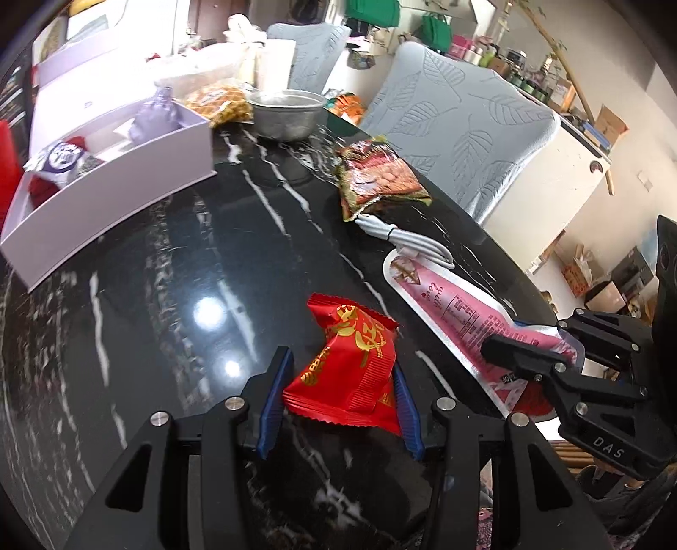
Along the optical axis, the black marble table at column 169, row 275 is offset behind the red snack packet at column 351, row 372 by 5 cm.
The z-distance from the camera to the pink pouch at column 457, row 313 is 14 cm.
As the crow flies, the red snack packet at column 351, row 372 to the black marble table at column 169, row 275 is 13 cm.
The camera is separated from the spot at pixel column 220, row 163 by 23 cm.
Relative to the camera, the spot at pixel column 300, row 108 sits at a depth of 23 cm.
The camera is separated from the spot at pixel column 322, row 388 by 9 cm.
Weighing the spot at pixel column 458, row 373 against the spot at pixel column 553, row 224 for camera distance, the nearer is the spot at pixel column 458, row 373.
